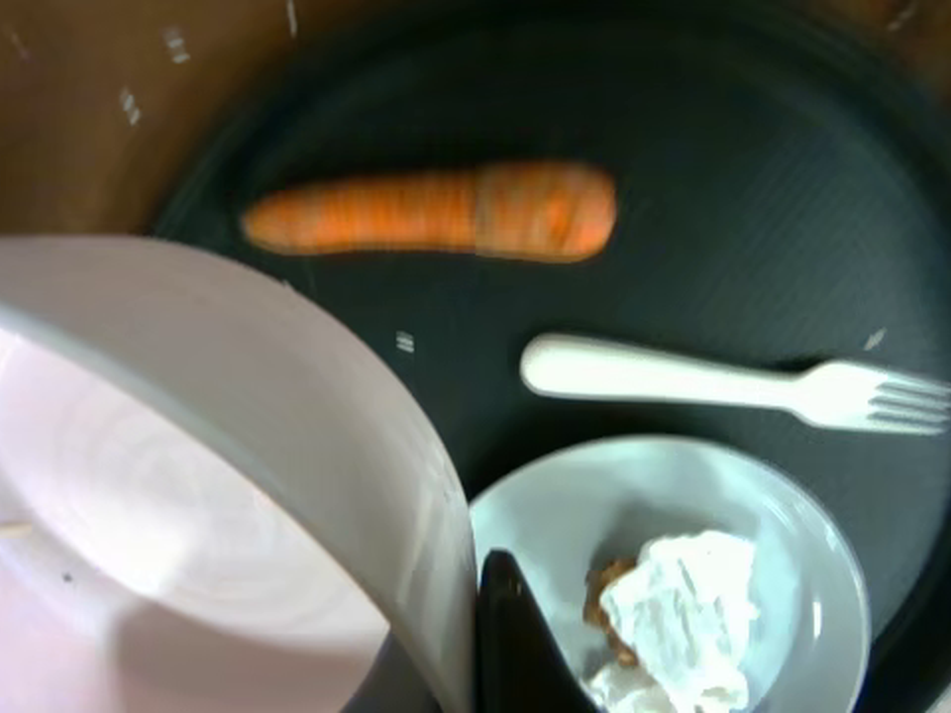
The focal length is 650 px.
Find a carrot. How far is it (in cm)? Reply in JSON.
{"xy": [529, 210], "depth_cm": 21.1}
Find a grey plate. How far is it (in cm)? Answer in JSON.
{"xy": [623, 492], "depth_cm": 25.5}
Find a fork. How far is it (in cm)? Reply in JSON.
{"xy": [852, 397], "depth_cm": 25.3}
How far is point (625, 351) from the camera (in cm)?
24.9
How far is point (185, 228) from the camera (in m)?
0.230
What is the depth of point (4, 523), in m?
0.116
